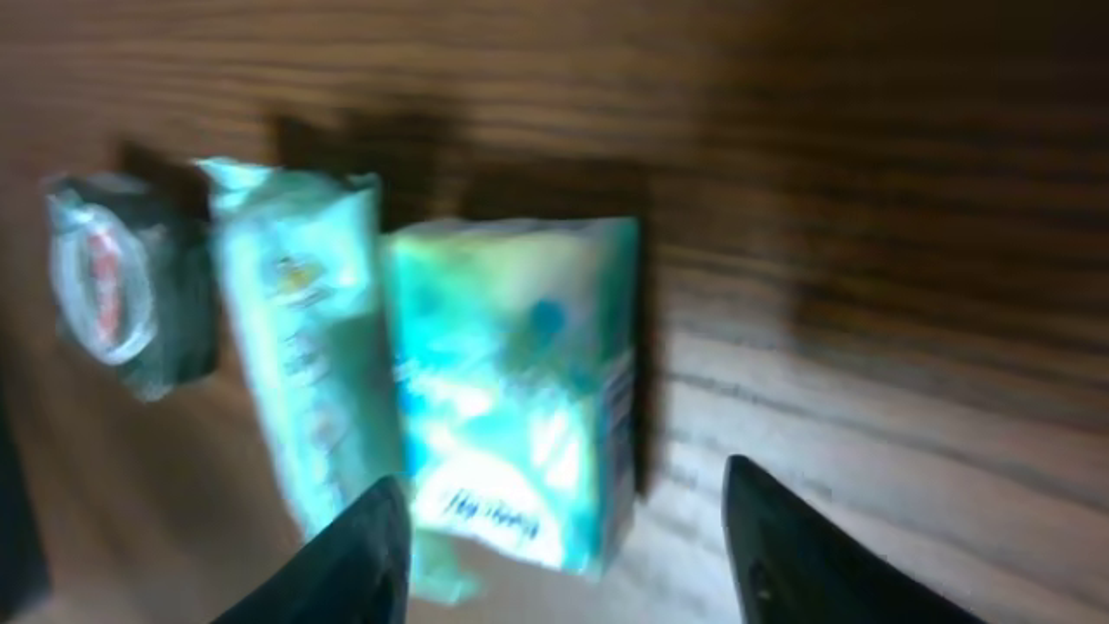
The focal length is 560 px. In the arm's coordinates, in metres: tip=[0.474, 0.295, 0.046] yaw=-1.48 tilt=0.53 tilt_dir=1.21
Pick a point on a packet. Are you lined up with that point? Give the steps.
Packet: at (513, 288)
Where the gripper would land: (597, 465)
Offset right in the image ≈ -0.016 m
Offset up in the image ≈ 0.036 m
Image right, in the arm's axes = (cos(yaw), sin(yaw)) = (cos(-1.48), sin(-1.48)) = (0.091, -0.996)
Image up, in the arm's axes = (-sin(yaw), cos(yaw)) = (0.996, 0.091)
Move = offset right × image right + offset up × image up = -0.016 × (0.091, -0.996) + 0.036 × (0.996, 0.091) = (0.034, 0.019) m
Goal = tip + move = (0.474, 0.295) + (0.034, 0.019) = (0.508, 0.314) m
Length of the move = √(0.034² + 0.019²) = 0.039 m
Lined up (within 0.02 m)? 0.039 ≥ 0.02, so no
